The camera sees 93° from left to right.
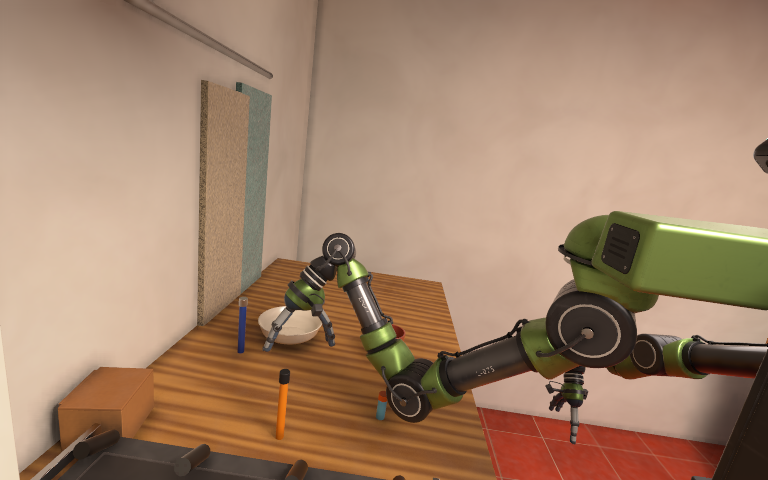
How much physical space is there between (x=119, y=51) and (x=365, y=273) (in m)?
0.630

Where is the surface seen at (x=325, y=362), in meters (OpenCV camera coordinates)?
(-0.163, 0.340, 1.017)

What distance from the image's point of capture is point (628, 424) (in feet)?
7.621

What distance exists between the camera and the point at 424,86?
6.312ft

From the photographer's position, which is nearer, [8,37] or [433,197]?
[8,37]

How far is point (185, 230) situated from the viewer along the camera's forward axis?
975 mm

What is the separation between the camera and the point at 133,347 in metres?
0.836

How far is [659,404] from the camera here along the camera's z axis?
2.278 metres

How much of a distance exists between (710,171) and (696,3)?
2.720 feet

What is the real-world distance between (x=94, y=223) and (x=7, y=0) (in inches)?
13.65

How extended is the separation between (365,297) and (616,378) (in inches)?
86.20

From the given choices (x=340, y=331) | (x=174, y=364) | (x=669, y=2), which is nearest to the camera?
(x=174, y=364)

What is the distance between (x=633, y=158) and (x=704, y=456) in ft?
6.072

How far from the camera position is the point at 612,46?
1.832 m

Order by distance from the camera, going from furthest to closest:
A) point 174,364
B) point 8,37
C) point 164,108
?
point 174,364 → point 164,108 → point 8,37

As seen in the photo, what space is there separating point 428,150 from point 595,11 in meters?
1.038

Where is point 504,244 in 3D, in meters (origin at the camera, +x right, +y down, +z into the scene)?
(0.690, 0.026, 2.097)

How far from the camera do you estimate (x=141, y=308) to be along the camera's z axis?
84.3 cm

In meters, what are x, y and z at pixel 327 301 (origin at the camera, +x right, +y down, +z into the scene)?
(-0.217, 0.236, 1.405)

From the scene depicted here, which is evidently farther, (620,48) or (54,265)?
(620,48)

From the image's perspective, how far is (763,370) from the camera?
1.374 ft

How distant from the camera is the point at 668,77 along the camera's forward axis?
1.851 meters

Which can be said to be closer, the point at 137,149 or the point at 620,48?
the point at 137,149
